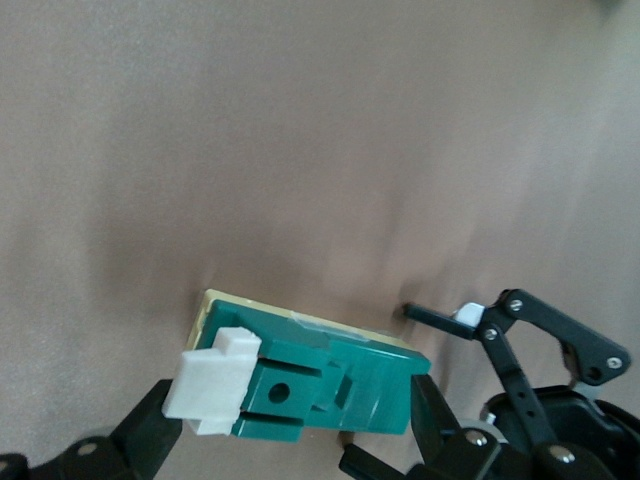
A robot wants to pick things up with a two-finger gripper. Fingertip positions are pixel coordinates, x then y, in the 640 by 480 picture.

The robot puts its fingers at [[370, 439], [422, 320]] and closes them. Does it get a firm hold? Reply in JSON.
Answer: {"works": false, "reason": "off_balance"}

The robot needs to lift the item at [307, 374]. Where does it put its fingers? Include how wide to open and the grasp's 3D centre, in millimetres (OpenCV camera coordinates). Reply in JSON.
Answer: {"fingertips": [[168, 399], [315, 299]], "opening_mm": 77, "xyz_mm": [-35, 48, 175]}

